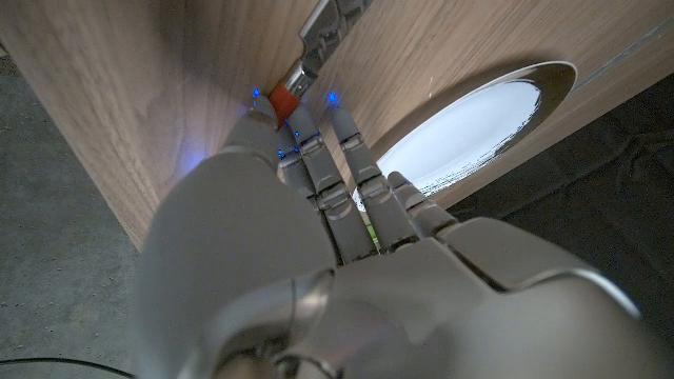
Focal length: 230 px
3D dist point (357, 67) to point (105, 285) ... 1.560m
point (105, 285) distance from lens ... 1.125m
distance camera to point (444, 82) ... 0.144m
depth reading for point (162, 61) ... 0.085m
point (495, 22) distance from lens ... 0.120m
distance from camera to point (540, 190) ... 0.537m
